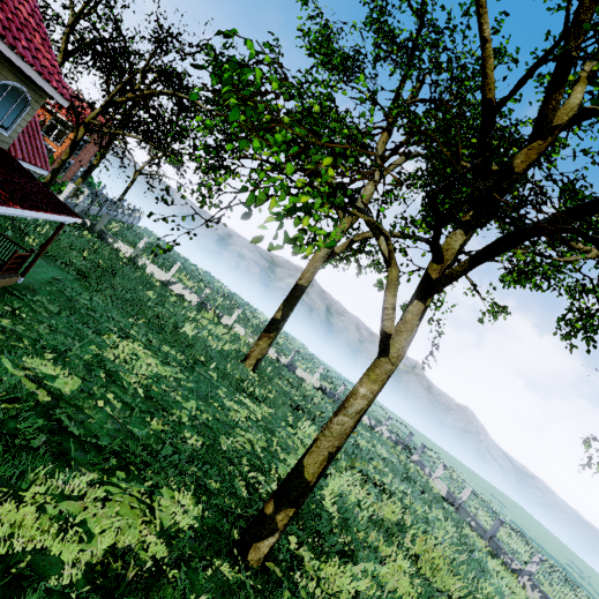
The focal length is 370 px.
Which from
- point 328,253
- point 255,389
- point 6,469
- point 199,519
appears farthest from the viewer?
point 328,253

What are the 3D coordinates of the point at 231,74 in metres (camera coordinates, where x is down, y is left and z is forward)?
(-2.87, 0.87, 4.64)

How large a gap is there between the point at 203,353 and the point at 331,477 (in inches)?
355

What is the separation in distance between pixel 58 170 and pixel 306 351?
41437mm

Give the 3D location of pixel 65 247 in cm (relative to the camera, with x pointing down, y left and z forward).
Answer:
(-277, 1239, 1942)

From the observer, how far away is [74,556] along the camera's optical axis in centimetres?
605

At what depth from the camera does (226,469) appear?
11914 millimetres

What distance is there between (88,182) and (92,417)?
53.6m

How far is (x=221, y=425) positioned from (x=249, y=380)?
24.6ft

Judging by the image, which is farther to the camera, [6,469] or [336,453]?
[336,453]

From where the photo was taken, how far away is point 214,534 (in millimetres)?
8776

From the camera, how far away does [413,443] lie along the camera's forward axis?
49373 millimetres

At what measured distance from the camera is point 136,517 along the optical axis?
7776 millimetres

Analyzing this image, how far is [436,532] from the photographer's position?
1897 centimetres

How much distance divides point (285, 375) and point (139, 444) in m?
21.8

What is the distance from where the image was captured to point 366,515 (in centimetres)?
1541

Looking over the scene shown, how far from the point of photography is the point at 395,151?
78.1ft

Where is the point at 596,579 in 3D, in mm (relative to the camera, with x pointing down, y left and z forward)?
(43379, -45970, 58428)

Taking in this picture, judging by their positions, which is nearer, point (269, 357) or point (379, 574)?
point (379, 574)

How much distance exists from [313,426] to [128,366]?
1150cm

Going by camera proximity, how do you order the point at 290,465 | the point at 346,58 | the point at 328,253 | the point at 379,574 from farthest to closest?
the point at 346,58 > the point at 328,253 > the point at 290,465 > the point at 379,574

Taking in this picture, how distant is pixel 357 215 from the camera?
29.6 ft

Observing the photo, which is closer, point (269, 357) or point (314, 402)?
point (314, 402)
